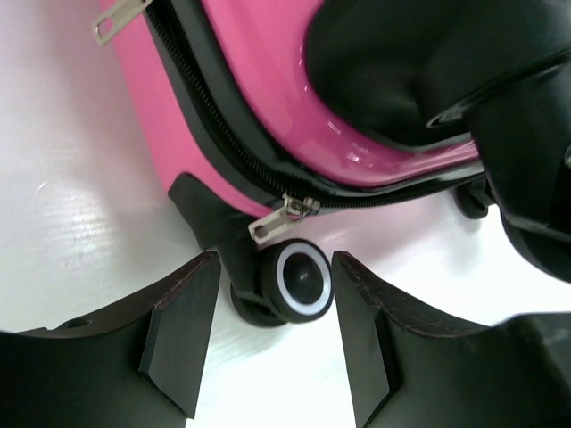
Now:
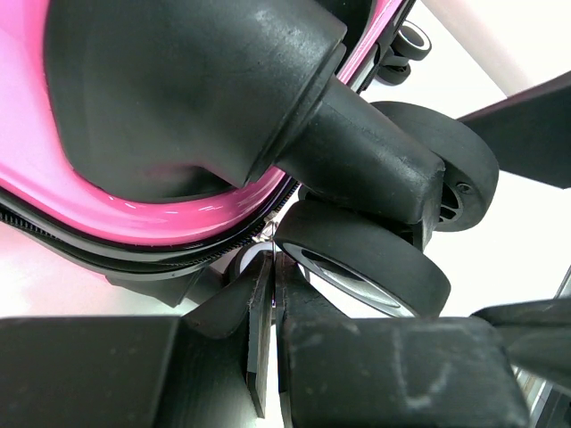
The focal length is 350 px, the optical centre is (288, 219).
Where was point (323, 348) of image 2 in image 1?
on the gripper
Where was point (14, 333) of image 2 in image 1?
on the gripper
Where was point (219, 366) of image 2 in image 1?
on the gripper
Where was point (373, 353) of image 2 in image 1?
on the gripper
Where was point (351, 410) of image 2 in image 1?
on the gripper
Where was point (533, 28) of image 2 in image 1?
out of view
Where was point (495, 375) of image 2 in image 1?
on the gripper
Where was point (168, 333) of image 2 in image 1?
on the gripper
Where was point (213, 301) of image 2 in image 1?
on the gripper
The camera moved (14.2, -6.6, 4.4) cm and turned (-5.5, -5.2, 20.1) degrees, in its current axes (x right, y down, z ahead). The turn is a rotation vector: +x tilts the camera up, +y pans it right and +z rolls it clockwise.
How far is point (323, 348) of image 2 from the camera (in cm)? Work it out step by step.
Match in image 1: it moves with the camera, so can't triangulate
Depth by eye ≈ 3.2 cm
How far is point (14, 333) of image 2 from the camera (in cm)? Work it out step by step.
Match in image 1: it moves with the camera, so can't triangulate
Depth by eye ≈ 3.3 cm
